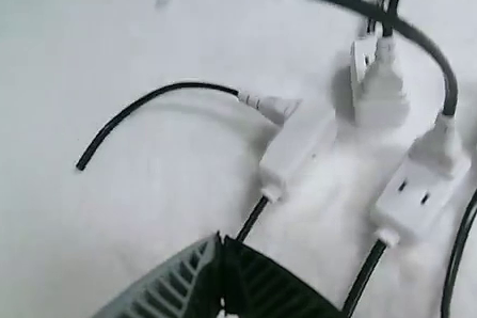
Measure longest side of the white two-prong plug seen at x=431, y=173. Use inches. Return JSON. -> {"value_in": 2.2}
